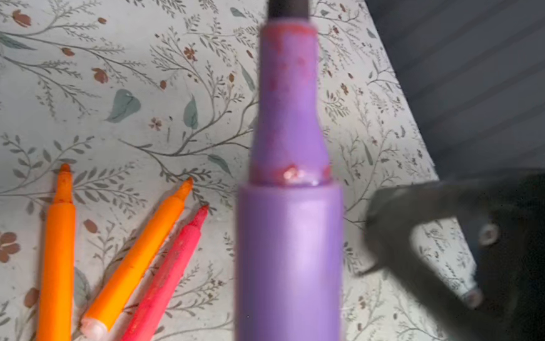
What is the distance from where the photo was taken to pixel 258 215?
55mm

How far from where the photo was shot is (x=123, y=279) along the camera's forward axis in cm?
24.7

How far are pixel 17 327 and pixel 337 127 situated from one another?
0.393 metres

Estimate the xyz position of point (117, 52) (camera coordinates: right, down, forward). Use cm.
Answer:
(-11.7, -8.4, 32.0)

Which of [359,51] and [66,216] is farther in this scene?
[359,51]

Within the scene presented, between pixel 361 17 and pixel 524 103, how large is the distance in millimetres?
298

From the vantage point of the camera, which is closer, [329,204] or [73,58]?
[329,204]

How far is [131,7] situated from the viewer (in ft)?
1.141

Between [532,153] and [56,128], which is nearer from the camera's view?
[56,128]

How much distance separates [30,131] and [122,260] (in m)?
0.090

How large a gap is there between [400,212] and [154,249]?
0.193 m

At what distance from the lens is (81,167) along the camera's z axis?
10.48 inches

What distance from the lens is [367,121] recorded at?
1.942ft

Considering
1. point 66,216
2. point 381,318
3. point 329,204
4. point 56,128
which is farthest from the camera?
point 381,318

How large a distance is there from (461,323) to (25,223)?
0.721ft

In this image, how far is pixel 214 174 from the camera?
0.346m

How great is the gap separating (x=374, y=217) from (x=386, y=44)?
773 millimetres

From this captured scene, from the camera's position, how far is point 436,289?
11.7 cm

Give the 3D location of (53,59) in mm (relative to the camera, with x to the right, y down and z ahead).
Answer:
(-144, -69, 280)

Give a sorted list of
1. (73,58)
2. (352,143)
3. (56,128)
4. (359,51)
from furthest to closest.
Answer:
1. (359,51)
2. (352,143)
3. (73,58)
4. (56,128)

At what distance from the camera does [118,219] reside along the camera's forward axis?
0.272 meters

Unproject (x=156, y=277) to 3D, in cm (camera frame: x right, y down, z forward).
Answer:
(-7.3, 6.3, 26.8)

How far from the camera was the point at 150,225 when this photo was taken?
277 millimetres
